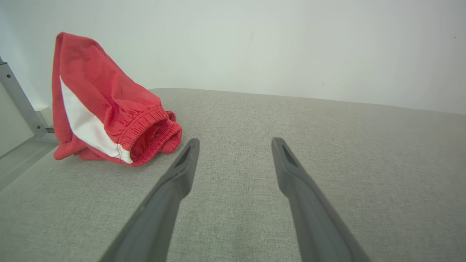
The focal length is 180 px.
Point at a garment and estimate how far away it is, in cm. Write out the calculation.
Pixel: (102, 106)
Endpoints: (52, 95), (161, 104)
Size in pixels = sqrt((161 - 52)^2 + (104 - 95)^2) = 109 px
Actual size ≈ 13.8 cm
Distance from the camera = focal length * actual size / size in pixels = 180 * 13.8 / 109 = 22.8 cm
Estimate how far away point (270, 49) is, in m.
0.57
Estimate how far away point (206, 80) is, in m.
0.65
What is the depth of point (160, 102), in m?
0.24
